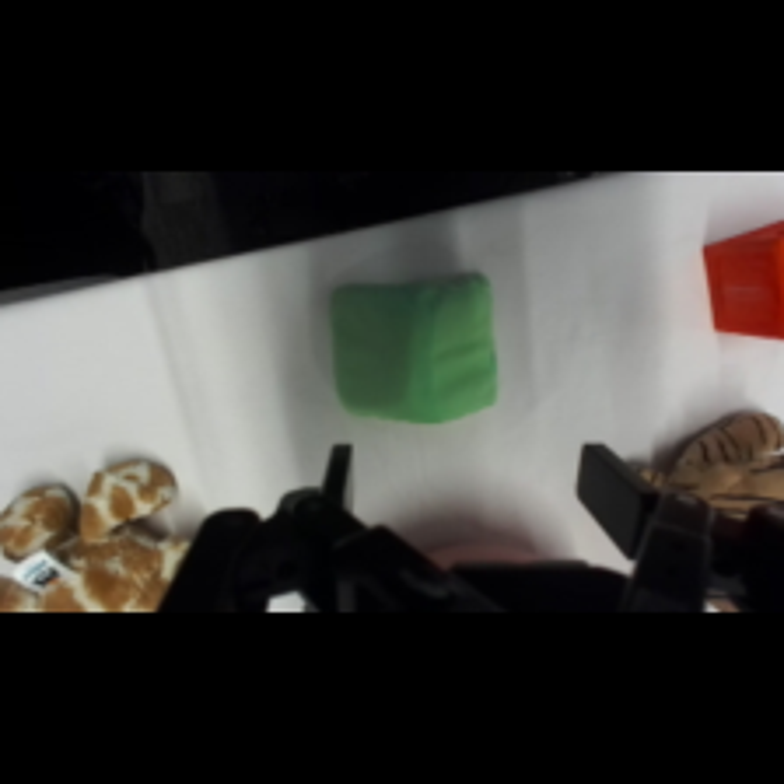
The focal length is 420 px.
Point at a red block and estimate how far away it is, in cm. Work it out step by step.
Pixel: (743, 274)
Opposite edges: (745, 236), (745, 334)
Apparent span = 334 - 236 = 98 px
Actual span ≈ 5.6 cm
Distance = focal length · actual span / apparent span = 420 · 5.6 / 98 = 24.0 cm
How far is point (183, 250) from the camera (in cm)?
103.2
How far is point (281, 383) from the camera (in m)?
0.267
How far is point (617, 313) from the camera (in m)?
0.267
